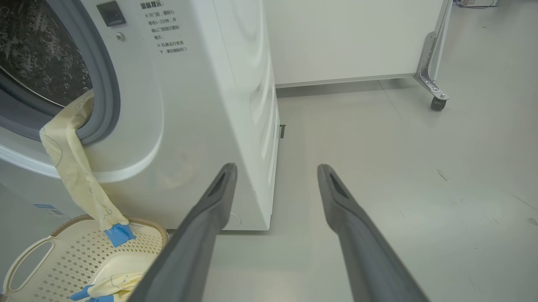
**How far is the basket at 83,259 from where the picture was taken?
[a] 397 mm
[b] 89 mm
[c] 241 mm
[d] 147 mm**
a

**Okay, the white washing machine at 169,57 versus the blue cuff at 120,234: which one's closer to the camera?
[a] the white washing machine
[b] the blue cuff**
a

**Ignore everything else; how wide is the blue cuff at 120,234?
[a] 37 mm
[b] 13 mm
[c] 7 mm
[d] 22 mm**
a

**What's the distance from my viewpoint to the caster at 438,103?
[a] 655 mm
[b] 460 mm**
a

